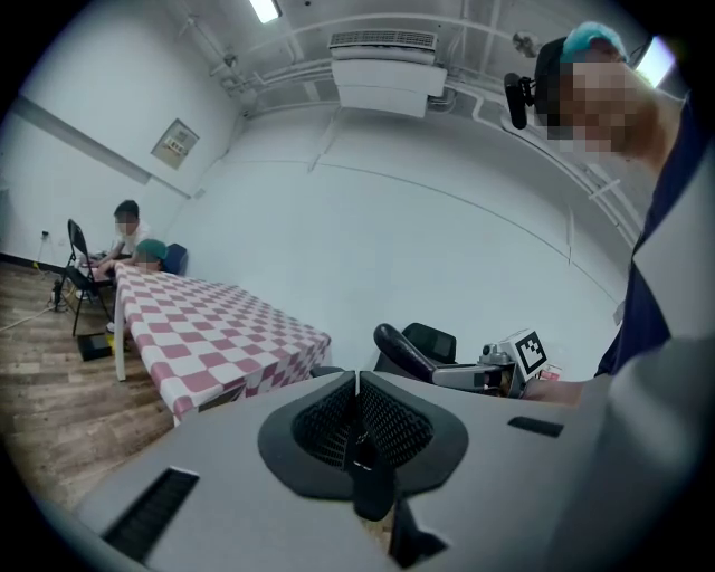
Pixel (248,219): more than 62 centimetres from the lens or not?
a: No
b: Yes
b
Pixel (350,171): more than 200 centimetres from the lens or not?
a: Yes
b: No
b
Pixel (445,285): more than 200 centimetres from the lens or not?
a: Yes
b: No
b
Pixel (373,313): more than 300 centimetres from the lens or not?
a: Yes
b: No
b
